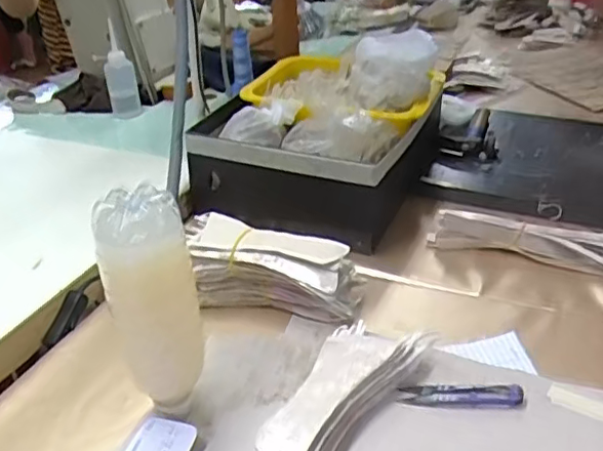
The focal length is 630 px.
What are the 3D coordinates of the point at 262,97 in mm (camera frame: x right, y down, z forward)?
(-52, -167, 821)

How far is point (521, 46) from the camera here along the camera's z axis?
140.7 cm

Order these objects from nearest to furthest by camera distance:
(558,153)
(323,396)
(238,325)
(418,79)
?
(323,396) < (238,325) < (418,79) < (558,153)

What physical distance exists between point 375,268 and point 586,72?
775mm

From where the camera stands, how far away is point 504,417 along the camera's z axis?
19.87 inches

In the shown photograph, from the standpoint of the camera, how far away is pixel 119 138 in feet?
3.383

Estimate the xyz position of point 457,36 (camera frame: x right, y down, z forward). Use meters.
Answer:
(0.367, -0.444, 1.472)

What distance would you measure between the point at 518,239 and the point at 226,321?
1.110 ft

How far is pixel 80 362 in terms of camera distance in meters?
0.575

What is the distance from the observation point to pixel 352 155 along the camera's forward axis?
73.5cm

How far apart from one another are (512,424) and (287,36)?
0.734m

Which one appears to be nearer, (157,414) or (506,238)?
(157,414)

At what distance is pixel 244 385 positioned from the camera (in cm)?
54.9

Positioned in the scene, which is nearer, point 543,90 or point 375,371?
point 375,371

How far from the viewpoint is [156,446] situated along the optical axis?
1.592ft

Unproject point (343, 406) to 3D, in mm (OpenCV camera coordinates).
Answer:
(32, 138, 477)

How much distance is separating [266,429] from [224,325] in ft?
0.560

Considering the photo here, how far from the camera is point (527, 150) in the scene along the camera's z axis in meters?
0.905

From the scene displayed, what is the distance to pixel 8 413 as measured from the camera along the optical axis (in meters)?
0.533

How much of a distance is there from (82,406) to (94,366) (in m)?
0.043

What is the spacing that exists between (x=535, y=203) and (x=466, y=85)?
43.5cm

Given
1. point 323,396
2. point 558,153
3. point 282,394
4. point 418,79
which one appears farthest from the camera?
point 558,153

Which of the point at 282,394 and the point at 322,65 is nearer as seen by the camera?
the point at 282,394
